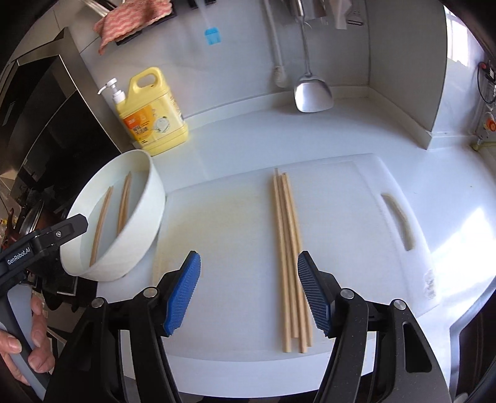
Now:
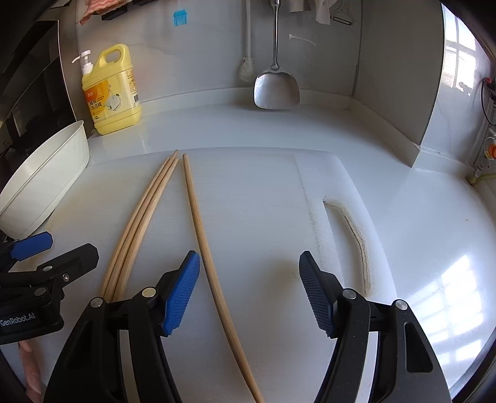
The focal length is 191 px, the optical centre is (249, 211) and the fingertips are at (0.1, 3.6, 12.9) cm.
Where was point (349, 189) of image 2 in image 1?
[392, 182]
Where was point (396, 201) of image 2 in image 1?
[420, 183]
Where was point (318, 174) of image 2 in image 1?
[373, 175]
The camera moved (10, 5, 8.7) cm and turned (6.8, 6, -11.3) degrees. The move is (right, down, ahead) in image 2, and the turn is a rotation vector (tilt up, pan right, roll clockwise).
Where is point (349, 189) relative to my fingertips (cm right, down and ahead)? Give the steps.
Same point in image 1: (392, 182)
Lens distortion: large, but it has little effect on this depth
Without the rotation = (392, 182) rotated by (-6.8, -6, 11.3) degrees = (363, 231)
Shift in y = 231 − 189 = 42 px
Pixels from centre = 231 − 211 = 20 px
Depth = (focal length × move down − pixels from centre × move ahead) ÷ shift = (191 × 5 − 20 × 8.7) ÷ 42 = (955 − 174) ÷ 42 = 781 ÷ 42 = 18.6 cm
Right of the camera ≈ 10.9 cm
Down from the camera ≈ -2.5 cm
From the fingertips = (right, down, depth) − fingertips = (10.9, -2.5, 18.6) − (0.1, 3.6, 12.9) = (10.8, -6.1, 5.7) cm
Is that point where the fingertips would close? no
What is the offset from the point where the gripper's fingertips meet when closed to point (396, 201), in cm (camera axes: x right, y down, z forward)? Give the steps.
Same point in image 1: (420, 183)
Lens distortion: too large to triangulate
Estimated depth ≈ 17.9 cm
Right of the camera ≈ 17.6 cm
Down from the camera ≈ -1.3 cm
From the fingertips = (right, down, depth) − fingertips = (17.6, -1.3, 17.9) − (0.1, 3.6, 12.9) = (17.5, -4.9, 5.0) cm
Is that point where the fingertips would close? no
